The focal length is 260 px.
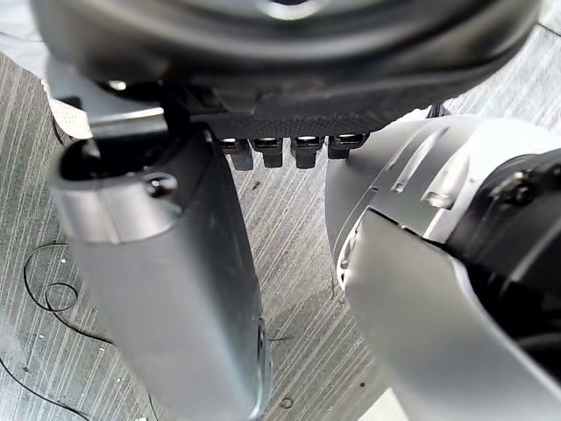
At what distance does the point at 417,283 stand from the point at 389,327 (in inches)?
0.82

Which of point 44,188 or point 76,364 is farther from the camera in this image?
point 76,364

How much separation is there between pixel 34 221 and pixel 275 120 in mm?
896

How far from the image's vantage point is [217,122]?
7.2cm

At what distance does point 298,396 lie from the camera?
0.802m

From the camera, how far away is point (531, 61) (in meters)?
0.542

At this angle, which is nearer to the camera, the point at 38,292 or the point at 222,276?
the point at 222,276

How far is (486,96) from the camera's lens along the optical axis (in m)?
0.565

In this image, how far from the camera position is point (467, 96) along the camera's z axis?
22.28 inches

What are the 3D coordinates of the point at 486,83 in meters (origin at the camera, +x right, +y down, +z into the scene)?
(0.423, -0.275, 0.558)

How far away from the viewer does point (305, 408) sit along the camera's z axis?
0.813 m

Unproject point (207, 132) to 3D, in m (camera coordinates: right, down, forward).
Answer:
(-0.018, -0.019, 0.061)

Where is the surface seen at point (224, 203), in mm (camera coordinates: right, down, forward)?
(-14, -2, 60)

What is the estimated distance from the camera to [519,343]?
6.3 centimetres

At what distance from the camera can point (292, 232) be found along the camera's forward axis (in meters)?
0.665

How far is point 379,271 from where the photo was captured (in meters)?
0.104

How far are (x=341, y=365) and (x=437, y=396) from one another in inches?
31.26

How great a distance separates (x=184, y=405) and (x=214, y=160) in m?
0.058

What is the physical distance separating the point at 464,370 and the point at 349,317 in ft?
2.311

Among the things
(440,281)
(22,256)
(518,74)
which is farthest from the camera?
(22,256)

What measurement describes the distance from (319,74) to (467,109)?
68.2 cm

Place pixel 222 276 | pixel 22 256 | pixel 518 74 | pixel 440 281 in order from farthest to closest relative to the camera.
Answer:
pixel 22 256
pixel 518 74
pixel 440 281
pixel 222 276

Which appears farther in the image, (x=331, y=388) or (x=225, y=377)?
(x=331, y=388)
